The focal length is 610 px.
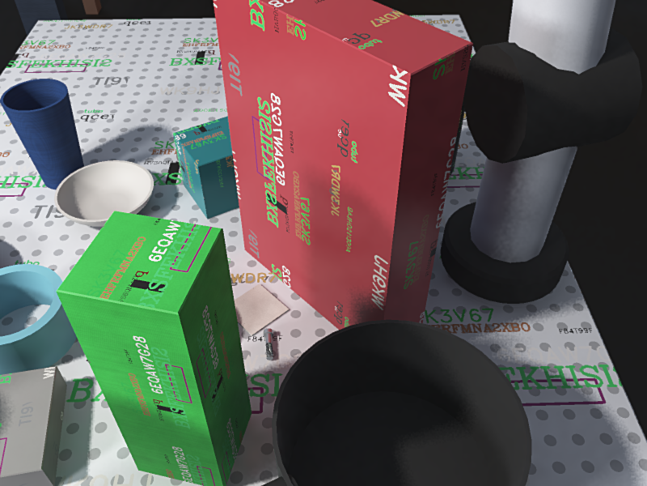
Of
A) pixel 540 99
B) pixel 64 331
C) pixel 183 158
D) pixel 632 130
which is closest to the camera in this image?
pixel 540 99

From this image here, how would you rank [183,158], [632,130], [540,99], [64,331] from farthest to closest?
1. [632,130]
2. [183,158]
3. [64,331]
4. [540,99]

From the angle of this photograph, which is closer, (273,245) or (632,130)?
(273,245)

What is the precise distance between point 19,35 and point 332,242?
2.326 meters

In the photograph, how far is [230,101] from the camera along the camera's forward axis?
522 mm

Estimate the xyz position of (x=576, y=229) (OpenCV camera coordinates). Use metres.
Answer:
(0.648, -0.034, 1.568)

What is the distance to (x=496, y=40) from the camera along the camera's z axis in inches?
91.44

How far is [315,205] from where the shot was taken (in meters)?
0.500

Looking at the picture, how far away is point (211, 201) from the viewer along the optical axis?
0.675 m

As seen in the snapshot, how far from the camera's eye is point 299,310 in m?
0.595

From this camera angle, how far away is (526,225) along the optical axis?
0.559 metres

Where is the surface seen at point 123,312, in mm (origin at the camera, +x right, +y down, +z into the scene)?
(-108, 37, 330)

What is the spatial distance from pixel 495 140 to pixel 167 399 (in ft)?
1.058

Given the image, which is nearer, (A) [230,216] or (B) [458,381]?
(B) [458,381]

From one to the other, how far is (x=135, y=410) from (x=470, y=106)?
361mm

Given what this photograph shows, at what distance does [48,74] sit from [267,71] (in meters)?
0.610

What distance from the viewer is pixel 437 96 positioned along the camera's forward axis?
38.3 centimetres

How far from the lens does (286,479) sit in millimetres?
377

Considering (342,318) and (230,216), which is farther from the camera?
(230,216)

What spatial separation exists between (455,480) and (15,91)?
60.2 cm

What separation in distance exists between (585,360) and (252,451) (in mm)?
307

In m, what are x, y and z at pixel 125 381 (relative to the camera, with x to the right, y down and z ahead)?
(-0.124, 0.087, 0.384)

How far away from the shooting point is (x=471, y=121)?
0.531m
